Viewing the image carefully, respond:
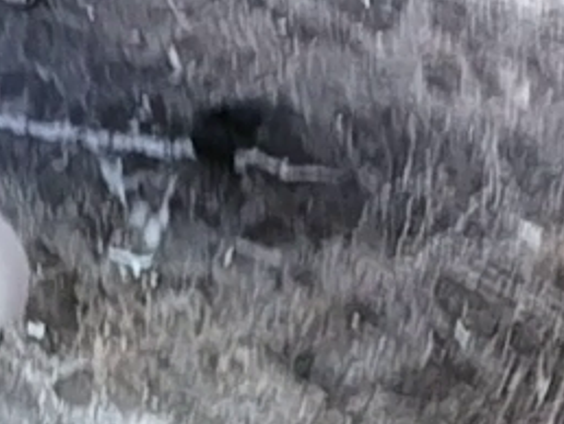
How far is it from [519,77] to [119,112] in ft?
0.513

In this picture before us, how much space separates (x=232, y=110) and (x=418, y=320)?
0.105m

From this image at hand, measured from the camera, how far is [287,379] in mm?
242

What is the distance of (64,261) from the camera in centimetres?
27.8

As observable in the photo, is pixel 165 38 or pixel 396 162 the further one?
pixel 165 38

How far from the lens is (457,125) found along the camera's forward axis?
26.1 centimetres

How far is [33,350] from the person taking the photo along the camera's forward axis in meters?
0.267

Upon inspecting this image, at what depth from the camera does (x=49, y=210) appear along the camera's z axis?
288 mm

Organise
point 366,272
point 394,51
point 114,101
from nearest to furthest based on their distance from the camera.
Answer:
point 366,272
point 394,51
point 114,101

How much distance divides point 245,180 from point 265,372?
2.78 inches

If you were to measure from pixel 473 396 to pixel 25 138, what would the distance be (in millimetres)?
207

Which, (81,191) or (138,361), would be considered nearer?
(138,361)

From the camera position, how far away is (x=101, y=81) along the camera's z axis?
0.305 meters

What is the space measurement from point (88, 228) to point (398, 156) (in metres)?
0.119

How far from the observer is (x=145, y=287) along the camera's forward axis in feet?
0.874

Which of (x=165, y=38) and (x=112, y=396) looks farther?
(x=165, y=38)

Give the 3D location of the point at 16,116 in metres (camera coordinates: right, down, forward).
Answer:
(-0.115, -0.042, 0.310)

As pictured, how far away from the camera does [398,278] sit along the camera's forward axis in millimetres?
246

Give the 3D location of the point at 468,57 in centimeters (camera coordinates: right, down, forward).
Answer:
(7.0, -5.7, 26.9)

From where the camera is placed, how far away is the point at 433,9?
0.917 feet

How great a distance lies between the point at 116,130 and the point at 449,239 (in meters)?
0.137

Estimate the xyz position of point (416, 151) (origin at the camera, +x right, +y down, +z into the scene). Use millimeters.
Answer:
(47, -21, 261)

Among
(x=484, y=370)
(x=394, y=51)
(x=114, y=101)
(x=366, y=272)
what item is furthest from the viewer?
(x=114, y=101)
